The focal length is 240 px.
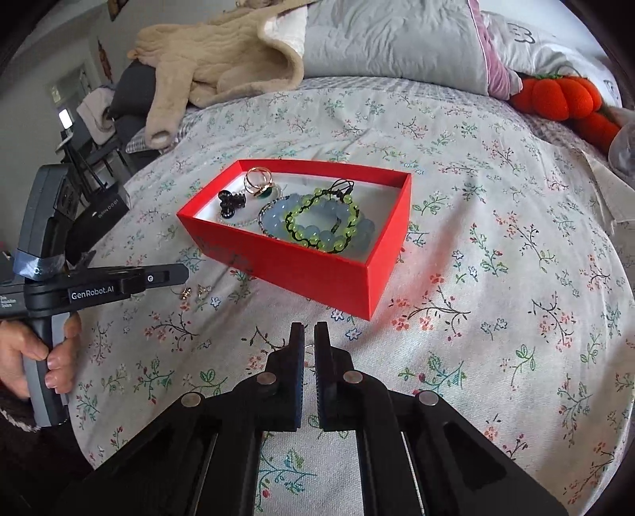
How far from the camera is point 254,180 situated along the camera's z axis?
8.66 inches

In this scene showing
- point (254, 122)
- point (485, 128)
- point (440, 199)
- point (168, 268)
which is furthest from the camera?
point (254, 122)

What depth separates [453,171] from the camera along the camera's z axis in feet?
0.775

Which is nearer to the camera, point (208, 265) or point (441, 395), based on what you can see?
point (441, 395)

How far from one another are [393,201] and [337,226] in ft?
0.151

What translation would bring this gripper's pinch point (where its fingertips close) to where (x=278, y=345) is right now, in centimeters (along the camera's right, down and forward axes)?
(-2.3, 1.5, 2.7)

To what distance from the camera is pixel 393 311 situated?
0.509 ft

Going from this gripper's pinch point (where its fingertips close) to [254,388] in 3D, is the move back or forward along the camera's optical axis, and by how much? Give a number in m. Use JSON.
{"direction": "back", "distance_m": 0.057}

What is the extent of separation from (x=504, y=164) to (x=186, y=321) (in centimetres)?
45.3

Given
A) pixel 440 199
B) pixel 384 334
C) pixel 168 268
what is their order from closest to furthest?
pixel 384 334, pixel 168 268, pixel 440 199

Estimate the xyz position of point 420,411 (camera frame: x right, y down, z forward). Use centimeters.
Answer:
(3.4, 4.4, 6.0)

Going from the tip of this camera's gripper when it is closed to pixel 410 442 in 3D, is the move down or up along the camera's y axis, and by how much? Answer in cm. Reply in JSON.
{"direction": "down", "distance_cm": 1.7}

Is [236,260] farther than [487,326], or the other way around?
[236,260]

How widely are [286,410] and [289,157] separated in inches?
12.33

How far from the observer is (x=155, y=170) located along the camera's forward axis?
1.431 feet

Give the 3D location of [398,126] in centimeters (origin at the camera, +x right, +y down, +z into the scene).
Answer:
(15.1, -24.4, 34.7)

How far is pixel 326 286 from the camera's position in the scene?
147 mm

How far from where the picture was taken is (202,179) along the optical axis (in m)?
0.341

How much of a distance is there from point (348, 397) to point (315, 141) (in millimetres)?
391

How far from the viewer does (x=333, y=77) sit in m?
0.597

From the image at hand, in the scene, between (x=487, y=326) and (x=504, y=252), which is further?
(x=504, y=252)

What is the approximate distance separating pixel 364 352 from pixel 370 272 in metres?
0.057

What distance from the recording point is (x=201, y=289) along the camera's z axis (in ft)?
0.685

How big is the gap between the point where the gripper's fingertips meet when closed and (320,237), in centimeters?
5.8

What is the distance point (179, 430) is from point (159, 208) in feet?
1.158

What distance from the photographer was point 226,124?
1.773 ft

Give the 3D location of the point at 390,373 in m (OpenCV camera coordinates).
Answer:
(0.048, 0.063, 0.132)
